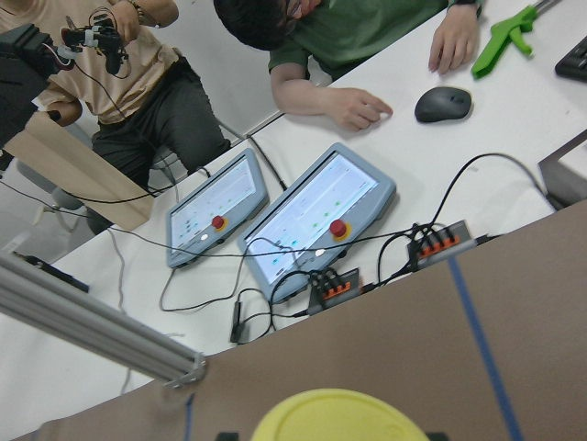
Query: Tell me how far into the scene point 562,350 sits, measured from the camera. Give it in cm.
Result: 37.9 centimetres.
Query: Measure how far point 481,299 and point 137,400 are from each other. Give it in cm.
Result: 53.6 centimetres.
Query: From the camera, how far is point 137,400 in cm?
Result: 66.7 centimetres.
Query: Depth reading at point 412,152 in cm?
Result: 77.3 centimetres.
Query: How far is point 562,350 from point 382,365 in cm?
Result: 17.4 centimetres.
